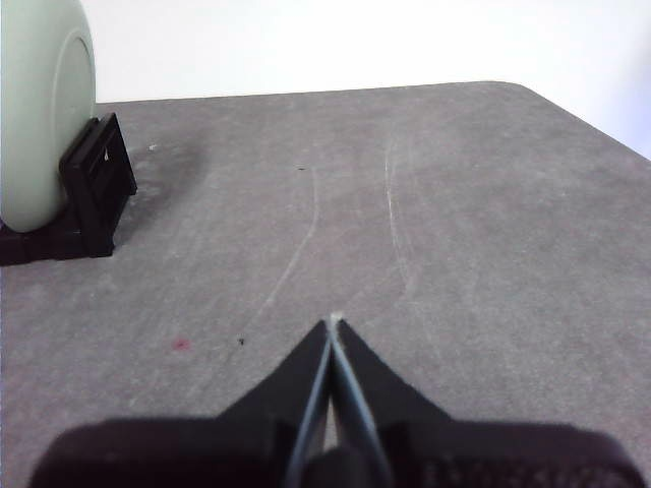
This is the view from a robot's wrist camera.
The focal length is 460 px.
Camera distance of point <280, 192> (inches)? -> 17.6 in
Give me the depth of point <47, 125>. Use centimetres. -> 30.1 cm
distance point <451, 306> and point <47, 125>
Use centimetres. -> 29.1 cm
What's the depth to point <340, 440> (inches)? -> 4.5 in
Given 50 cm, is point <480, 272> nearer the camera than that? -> yes
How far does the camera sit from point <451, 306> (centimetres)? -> 30.7 cm
